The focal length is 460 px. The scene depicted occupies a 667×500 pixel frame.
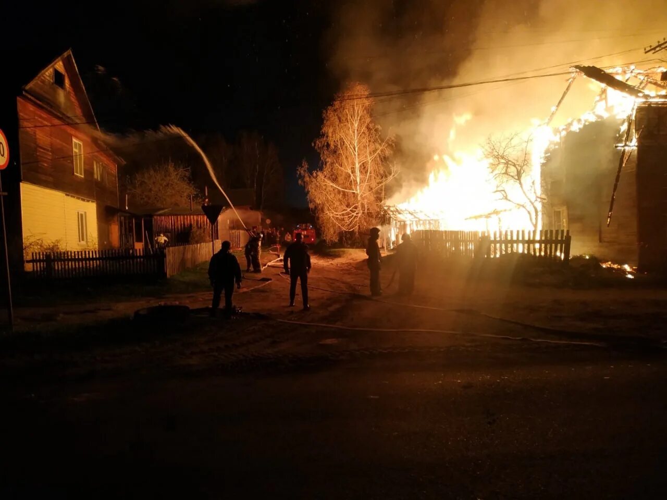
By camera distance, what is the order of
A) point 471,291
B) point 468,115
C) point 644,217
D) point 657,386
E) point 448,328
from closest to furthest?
point 657,386
point 448,328
point 471,291
point 644,217
point 468,115

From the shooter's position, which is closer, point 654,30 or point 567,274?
point 567,274

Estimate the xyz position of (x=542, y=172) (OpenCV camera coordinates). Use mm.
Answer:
(9539, -3537, 21141)

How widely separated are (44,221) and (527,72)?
859 inches

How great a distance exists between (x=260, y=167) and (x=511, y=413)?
6087 cm

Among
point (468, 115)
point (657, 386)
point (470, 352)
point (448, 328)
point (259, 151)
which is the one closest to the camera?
point (657, 386)

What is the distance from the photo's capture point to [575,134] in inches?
717

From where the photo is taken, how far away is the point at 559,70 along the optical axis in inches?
920

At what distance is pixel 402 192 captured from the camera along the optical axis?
33.9 m

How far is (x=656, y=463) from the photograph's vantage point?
3.43m

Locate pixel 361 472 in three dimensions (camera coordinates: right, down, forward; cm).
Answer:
(21, 163, 339)

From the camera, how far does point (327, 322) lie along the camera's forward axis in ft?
29.4

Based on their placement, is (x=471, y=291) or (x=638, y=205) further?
(x=638, y=205)

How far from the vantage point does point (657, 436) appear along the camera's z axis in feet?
12.7

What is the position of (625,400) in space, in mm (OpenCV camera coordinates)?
(3004, 1546, 4758)

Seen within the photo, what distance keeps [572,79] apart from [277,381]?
16.2 m

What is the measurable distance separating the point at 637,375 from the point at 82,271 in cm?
1429

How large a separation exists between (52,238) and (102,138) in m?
7.67

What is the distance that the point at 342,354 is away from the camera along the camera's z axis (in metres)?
6.75

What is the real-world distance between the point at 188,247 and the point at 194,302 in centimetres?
640

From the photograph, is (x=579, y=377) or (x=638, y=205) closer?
(x=579, y=377)

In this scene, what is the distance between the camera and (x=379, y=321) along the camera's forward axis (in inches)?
354

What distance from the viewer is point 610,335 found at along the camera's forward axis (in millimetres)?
7457
